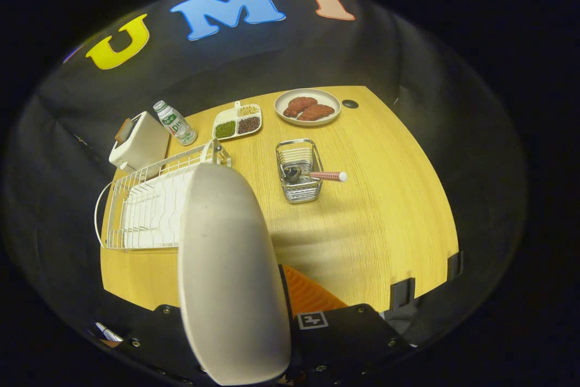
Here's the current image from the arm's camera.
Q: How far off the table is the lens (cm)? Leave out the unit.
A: 34.6
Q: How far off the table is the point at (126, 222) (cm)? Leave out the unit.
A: 1.5
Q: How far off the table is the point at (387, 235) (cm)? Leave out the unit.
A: 0.0
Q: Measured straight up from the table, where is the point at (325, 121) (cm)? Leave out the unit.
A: 1.6
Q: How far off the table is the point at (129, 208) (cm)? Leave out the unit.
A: 1.8
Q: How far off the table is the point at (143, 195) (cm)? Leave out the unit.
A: 1.5
